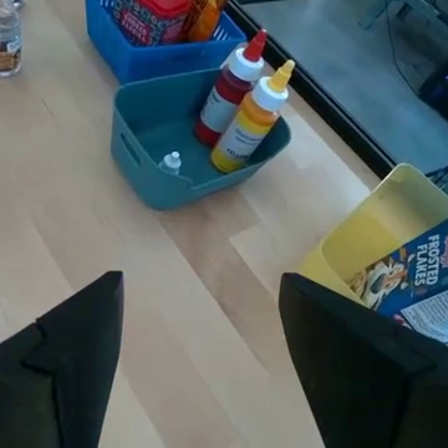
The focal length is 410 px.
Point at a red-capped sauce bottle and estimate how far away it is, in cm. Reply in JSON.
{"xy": [240, 74], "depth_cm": 34.7}
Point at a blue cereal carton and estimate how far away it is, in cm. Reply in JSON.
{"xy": [439, 285], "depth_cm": 24.8}
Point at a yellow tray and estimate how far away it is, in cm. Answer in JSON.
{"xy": [407, 205], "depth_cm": 40.2}
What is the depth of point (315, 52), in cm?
241.6
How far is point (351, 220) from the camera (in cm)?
41.6
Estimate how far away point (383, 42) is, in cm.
280.7
